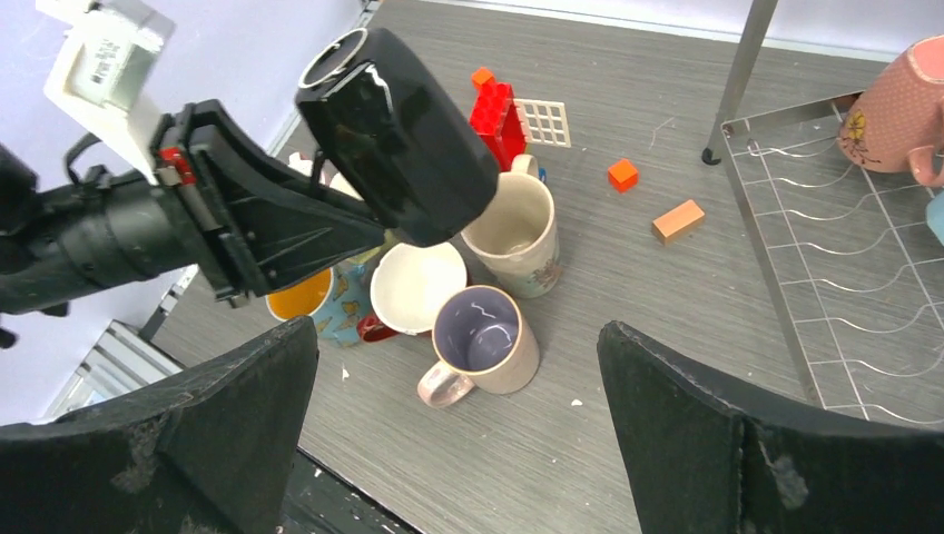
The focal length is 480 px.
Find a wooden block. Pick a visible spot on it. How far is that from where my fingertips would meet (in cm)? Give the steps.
Where the fingertips would meet: at (456, 331), depth ≈ 14.9 cm
Wooden block: at (679, 221), depth ≈ 52.6 cm
Ahead = object depth - fingertip depth = 52.6 - 14.9 = 37.7 cm
Right of the fingertips ≈ 23.7 cm
Down from the fingertips ≈ -7.4 cm
Straight-line distance = √(ahead² + right² + down²) = √(37.7² + 23.7² + (-7.4)²) = 45.1 cm
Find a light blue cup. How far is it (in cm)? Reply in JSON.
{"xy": [328, 297], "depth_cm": 51.2}
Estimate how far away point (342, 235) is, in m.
0.304
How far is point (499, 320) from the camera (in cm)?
53.3
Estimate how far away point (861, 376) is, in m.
0.445
